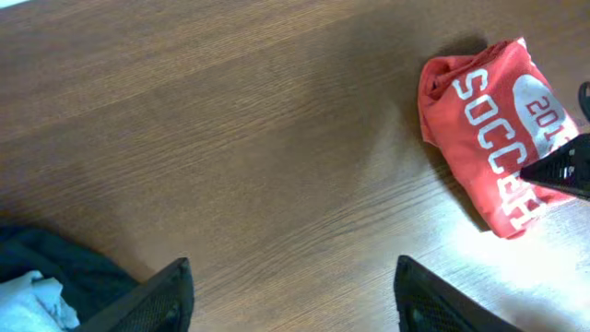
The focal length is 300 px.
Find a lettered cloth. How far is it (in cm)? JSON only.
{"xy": [496, 121], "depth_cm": 37.9}
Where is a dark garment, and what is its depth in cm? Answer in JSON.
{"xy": [95, 281], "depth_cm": 32.3}
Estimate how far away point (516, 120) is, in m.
0.380
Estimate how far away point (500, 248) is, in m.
0.426
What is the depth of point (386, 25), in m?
0.416
